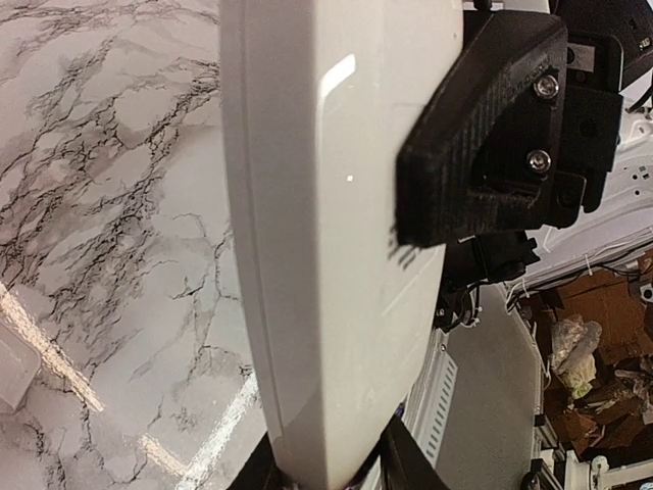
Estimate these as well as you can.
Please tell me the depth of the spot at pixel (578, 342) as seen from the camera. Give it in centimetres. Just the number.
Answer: 156.4
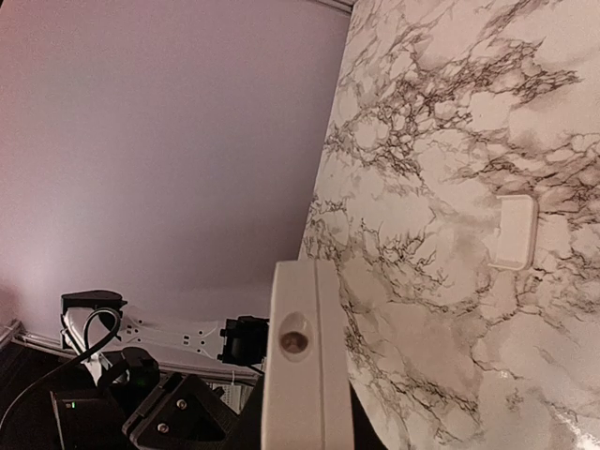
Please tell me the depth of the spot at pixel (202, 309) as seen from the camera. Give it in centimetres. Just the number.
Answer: 75.7
